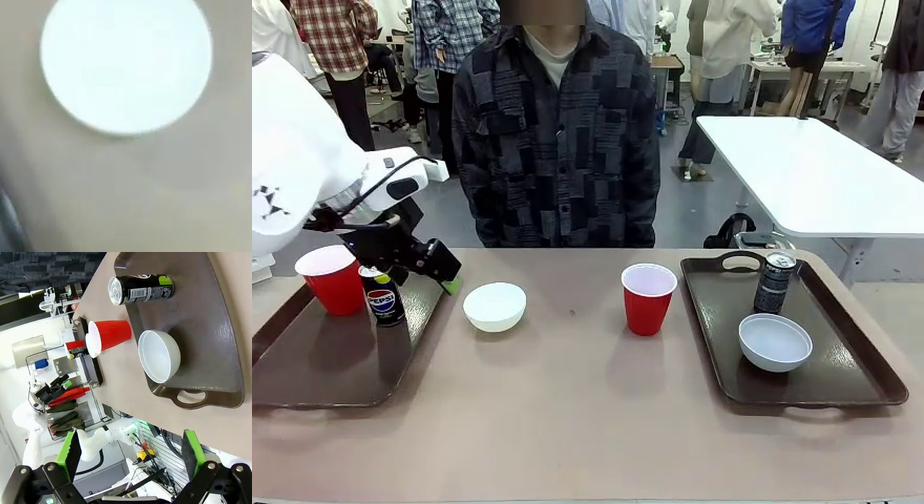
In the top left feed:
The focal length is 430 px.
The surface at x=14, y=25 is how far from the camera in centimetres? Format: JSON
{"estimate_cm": 32.4}
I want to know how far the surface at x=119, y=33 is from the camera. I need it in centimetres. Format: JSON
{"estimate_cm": 26.1}
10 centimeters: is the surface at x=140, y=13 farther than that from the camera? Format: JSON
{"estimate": true}
